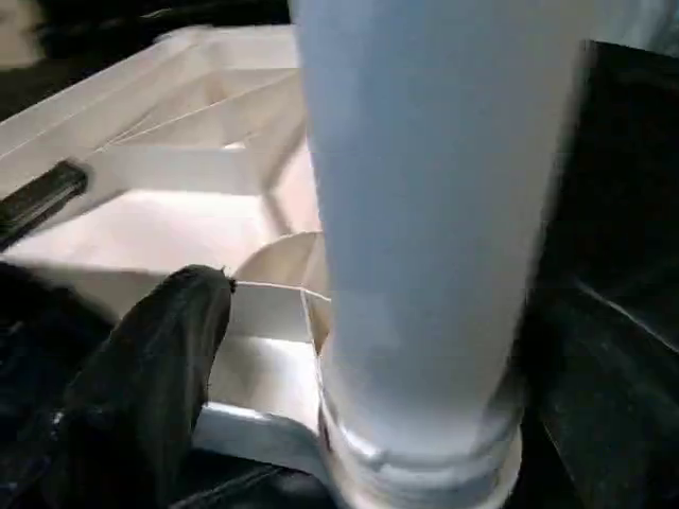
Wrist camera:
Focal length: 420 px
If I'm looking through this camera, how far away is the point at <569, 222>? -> 0.238 meters
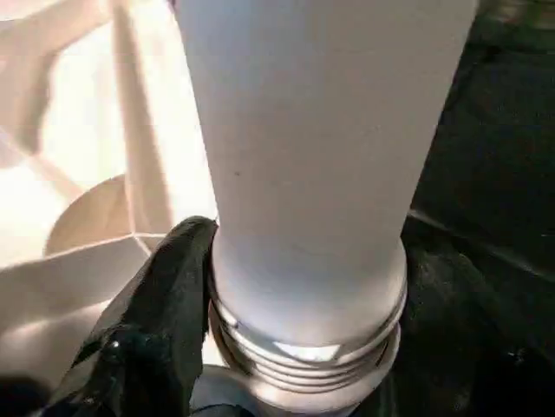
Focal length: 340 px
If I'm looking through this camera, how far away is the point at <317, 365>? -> 0.076 meters
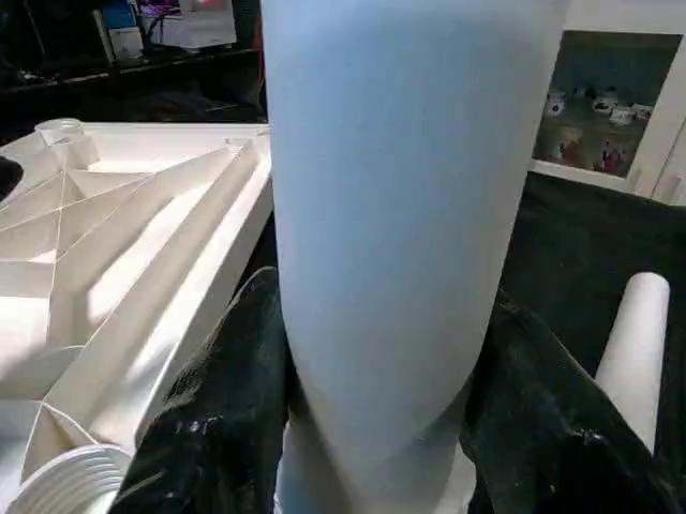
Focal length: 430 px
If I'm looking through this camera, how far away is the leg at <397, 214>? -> 0.052 meters
